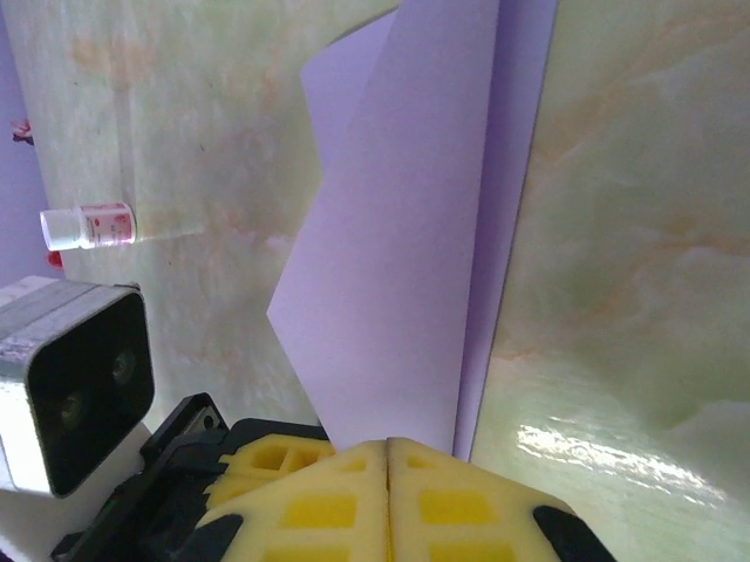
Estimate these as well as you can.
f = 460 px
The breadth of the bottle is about 3 cm.
